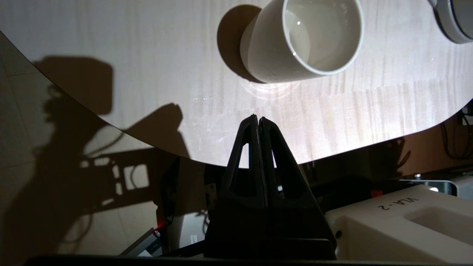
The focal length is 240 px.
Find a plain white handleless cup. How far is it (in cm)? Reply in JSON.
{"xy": [301, 41], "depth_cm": 24.9}
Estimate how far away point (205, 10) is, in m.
0.25
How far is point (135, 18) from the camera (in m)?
0.23
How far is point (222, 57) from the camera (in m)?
0.26
